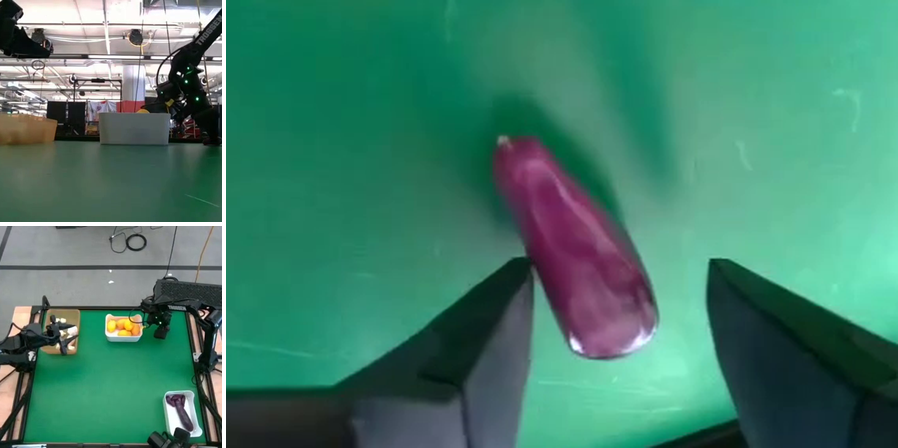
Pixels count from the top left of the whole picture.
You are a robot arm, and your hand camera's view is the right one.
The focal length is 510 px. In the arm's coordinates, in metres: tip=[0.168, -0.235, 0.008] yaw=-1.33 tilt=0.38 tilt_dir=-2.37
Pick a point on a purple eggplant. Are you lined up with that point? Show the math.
Purple eggplant: pixel (576, 243)
Spot straight below the gripper: (620, 278)
Offset right in the picture ~ -0.011 m
Offset up in the picture ~ 0.017 m
Picture right, in the arm's axes = (cos(yaw), sin(yaw)) = (cos(-1.33), sin(-1.33)) = (0.238, -0.971)
Picture up, in the arm's axes = (-sin(yaw), cos(yaw)) = (0.971, 0.238)
Move = offset right * picture right + offset up * picture up = -0.011 * (0.238, -0.971) + 0.017 * (0.971, 0.238) = (0.014, 0.015) m
New position = tip + move = (0.168, -0.235) + (0.014, 0.015) = (0.182, -0.220) m
Length of the move = sqrt(0.014**2 + 0.015**2) = 0.021 m
Lined up (within 0.02 m)? 0.021 >= 0.02, so no
